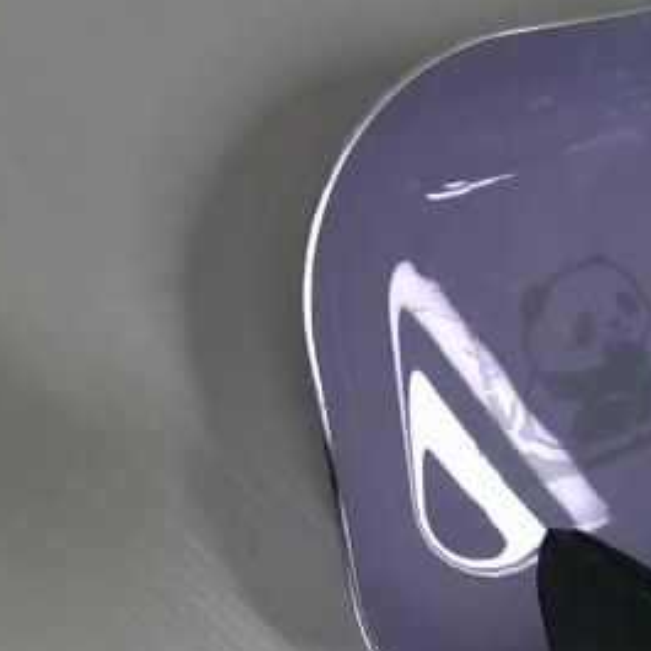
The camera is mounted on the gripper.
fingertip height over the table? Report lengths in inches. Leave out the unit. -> 2
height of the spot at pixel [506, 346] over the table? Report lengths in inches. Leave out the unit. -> 0
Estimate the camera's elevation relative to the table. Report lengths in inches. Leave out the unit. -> 8
